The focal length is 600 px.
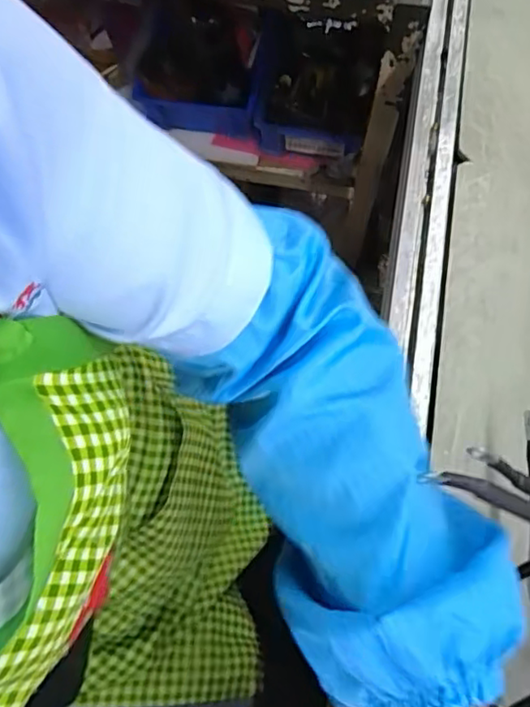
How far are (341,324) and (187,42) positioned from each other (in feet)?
2.278

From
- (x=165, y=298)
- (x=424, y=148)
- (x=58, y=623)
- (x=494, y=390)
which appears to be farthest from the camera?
(x=424, y=148)

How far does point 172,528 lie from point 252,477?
0.647ft

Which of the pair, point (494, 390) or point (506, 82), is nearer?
point (494, 390)

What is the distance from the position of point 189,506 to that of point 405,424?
26.3cm

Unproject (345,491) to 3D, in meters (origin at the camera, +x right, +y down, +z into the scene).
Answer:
(0.039, 0.058, 0.289)

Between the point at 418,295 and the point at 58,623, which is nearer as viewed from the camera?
the point at 58,623

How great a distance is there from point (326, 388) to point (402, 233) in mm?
270

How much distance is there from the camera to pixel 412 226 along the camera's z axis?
51.7cm

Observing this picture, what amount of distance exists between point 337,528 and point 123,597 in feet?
0.957

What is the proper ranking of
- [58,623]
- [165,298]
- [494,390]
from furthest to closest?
[494,390] > [58,623] > [165,298]

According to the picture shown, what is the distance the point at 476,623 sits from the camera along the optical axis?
0.256 m

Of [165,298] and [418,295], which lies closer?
[165,298]

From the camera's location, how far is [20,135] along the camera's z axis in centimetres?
18.4

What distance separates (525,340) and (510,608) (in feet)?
0.889

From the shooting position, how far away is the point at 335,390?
29.3cm

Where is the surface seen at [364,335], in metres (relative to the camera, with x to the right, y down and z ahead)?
(0.052, -0.014, 0.301)

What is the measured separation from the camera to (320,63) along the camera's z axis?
101.1 centimetres

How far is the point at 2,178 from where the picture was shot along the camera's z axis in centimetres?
18.5

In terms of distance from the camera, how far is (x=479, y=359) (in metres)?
0.484

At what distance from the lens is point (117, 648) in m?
0.552

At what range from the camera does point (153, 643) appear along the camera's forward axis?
1.838 feet

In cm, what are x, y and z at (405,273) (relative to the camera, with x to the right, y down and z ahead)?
(12.5, -7.6, 50.9)
